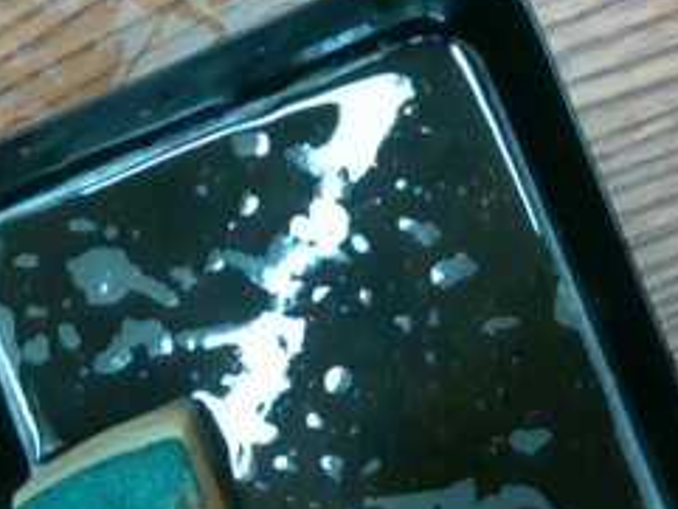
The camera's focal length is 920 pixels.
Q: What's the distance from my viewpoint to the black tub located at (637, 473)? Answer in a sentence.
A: I'd estimate 25.9 centimeters.
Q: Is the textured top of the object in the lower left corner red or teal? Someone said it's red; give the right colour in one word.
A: Teal
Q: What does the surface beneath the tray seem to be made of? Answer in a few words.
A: Wood, or a wood-look material
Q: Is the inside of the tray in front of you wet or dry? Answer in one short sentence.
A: The inside of the tray looks wet.
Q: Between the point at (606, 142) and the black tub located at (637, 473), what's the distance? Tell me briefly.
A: Approximately 9.3 centimeters.
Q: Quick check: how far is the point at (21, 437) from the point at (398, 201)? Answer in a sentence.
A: It comes to 13.5 centimeters.
